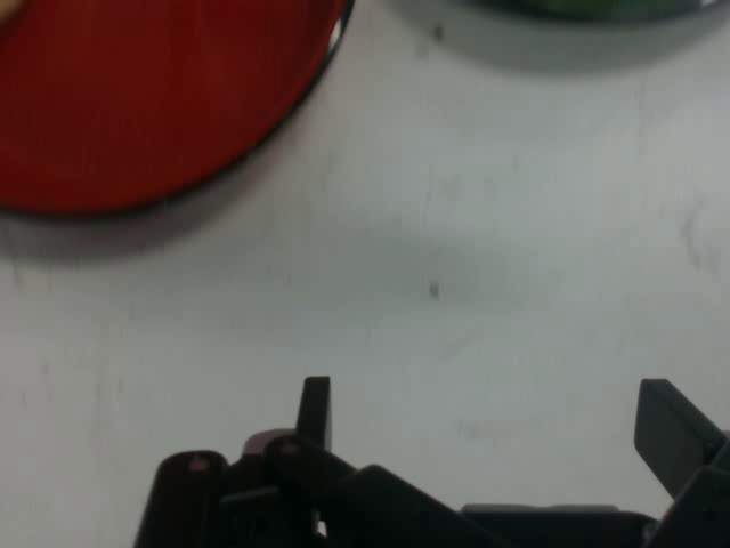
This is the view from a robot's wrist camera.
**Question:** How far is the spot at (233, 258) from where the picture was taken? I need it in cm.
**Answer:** Roughly 32.0 cm.

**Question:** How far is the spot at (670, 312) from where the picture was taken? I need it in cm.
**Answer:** Roughly 30.6 cm.

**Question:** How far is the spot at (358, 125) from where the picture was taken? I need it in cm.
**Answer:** Roughly 32.6 cm.

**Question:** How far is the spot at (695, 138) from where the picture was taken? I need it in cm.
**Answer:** Roughly 31.7 cm.

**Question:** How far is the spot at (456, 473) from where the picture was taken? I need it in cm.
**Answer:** Roughly 30.2 cm.

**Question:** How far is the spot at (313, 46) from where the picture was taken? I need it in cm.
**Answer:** Roughly 31.9 cm.

